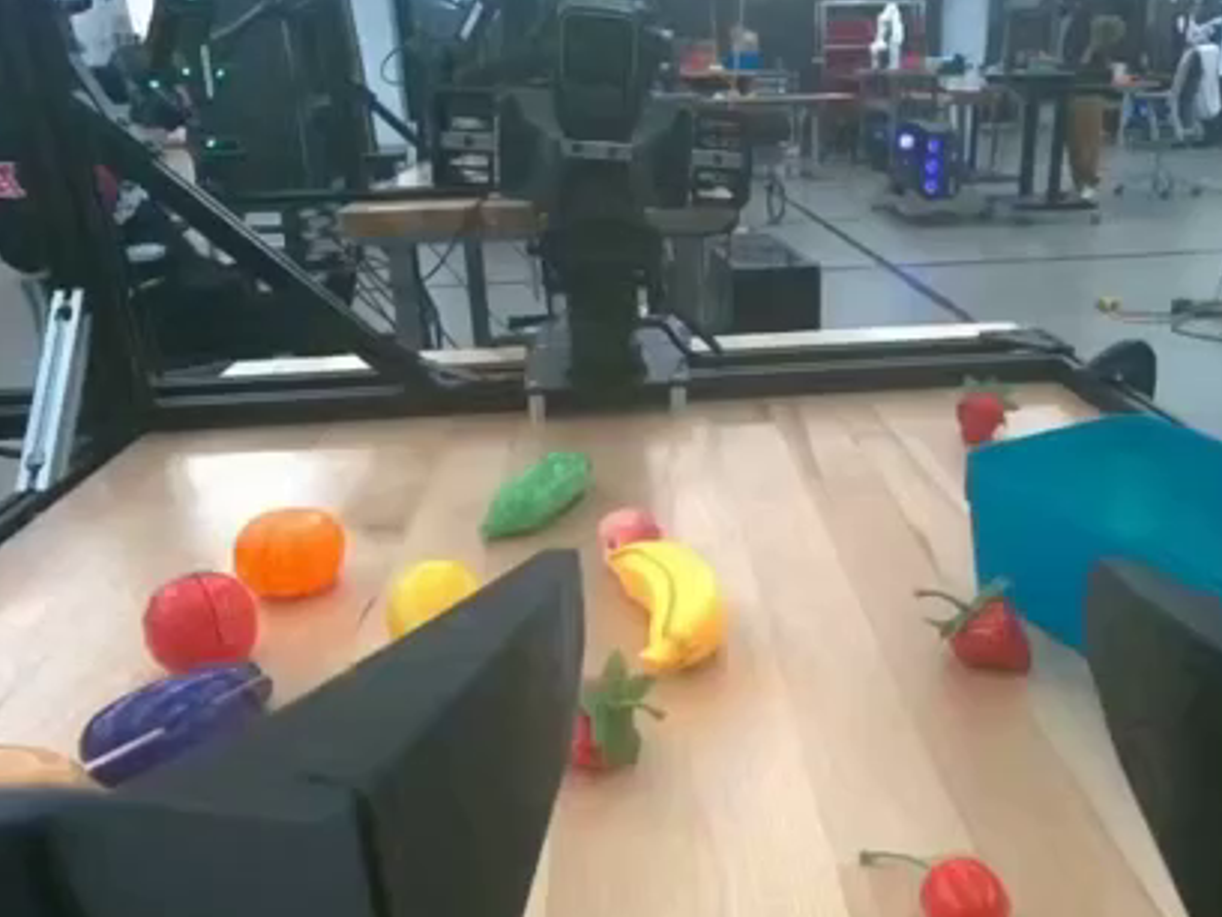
[INFO] gripper opening for the banana: 3.6 centimeters
[INFO] the banana camera distance: 43.4 centimeters
